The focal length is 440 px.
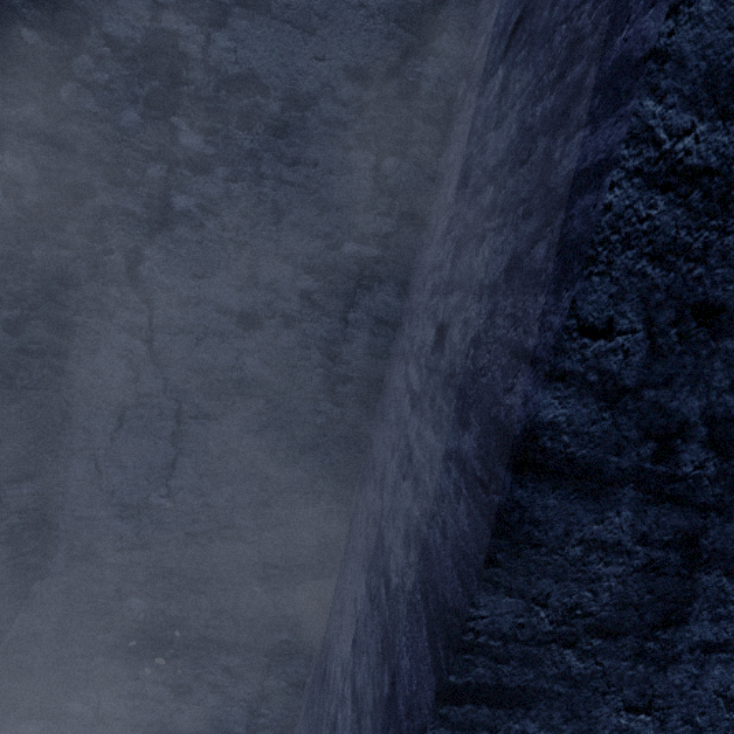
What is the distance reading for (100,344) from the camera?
333cm

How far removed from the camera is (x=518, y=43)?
175 centimetres

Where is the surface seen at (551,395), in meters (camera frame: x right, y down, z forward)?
(0.39, 0.06, 0.90)

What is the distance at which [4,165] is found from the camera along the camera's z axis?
288 cm

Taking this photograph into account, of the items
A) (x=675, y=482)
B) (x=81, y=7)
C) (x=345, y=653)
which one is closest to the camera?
(x=675, y=482)

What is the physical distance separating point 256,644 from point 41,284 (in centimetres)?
337

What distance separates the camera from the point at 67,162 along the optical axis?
10.1ft

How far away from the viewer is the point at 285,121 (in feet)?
10.2

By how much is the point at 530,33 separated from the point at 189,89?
2.39 meters

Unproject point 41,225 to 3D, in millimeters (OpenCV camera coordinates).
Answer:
(-2202, -956, 3068)

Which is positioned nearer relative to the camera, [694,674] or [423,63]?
[694,674]

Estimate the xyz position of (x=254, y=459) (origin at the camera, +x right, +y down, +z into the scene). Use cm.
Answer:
(-90, 75, 354)

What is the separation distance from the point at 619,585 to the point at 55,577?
4332mm

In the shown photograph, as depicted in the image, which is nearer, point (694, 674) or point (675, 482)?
point (675, 482)

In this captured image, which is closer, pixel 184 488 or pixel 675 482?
pixel 675 482

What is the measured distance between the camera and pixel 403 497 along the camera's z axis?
1885mm

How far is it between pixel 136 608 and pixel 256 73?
4.29m

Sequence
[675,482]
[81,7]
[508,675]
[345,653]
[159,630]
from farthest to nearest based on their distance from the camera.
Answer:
[159,630] → [81,7] → [345,653] → [508,675] → [675,482]

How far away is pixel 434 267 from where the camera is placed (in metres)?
2.40

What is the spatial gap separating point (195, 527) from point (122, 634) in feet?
3.98

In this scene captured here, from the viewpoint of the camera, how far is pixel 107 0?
2926mm

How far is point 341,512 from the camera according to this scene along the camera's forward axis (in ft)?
11.9

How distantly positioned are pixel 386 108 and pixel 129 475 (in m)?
3.39
